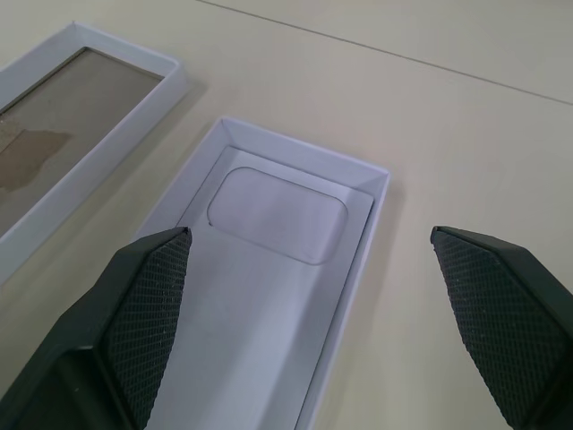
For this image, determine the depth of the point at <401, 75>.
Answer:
About 27.6 cm.
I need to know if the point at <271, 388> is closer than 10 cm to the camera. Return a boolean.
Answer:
False
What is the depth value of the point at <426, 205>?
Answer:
About 21.2 cm.
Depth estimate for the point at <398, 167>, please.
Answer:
About 22.8 cm.
